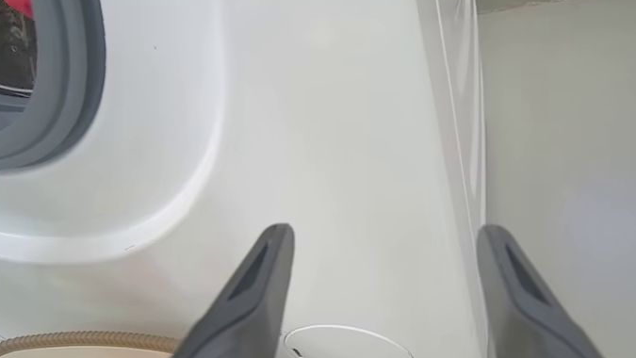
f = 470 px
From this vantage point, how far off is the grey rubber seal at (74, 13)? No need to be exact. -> Maybe 21 cm.
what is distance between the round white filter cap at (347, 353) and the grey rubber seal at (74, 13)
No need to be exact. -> About 29 cm apart.
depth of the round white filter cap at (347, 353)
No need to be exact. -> Estimated at 37 cm.
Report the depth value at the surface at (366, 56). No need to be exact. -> 17 cm, roughly.
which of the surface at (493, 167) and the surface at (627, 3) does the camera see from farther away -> The surface at (627, 3) sits farther back.
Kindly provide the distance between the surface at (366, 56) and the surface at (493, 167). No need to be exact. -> Somewhere around 44 cm.
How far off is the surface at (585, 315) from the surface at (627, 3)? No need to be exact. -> That's roughly 57 cm.
